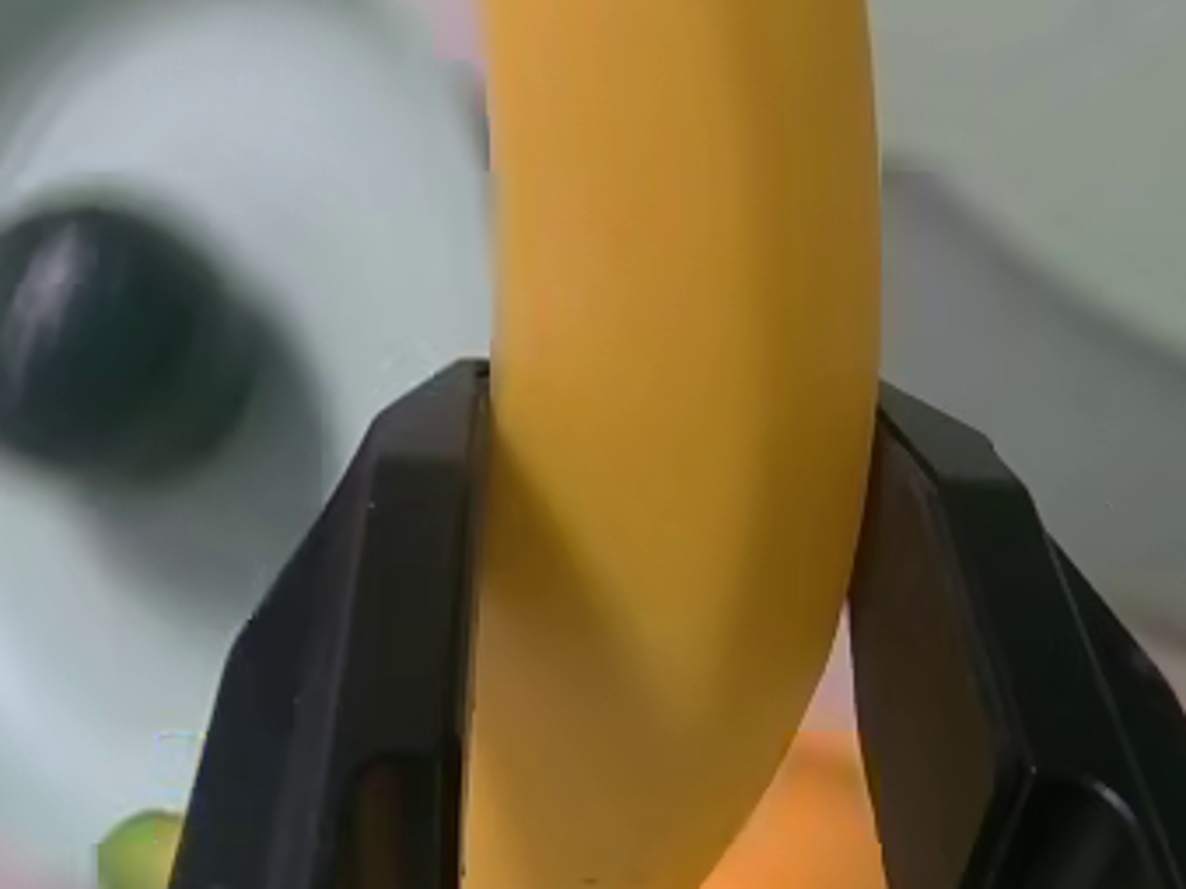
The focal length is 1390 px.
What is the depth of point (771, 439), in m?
0.106
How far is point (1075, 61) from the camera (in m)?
0.183
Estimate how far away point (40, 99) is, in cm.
29.7
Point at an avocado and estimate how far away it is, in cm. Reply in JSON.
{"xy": [92, 341], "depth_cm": 23.1}
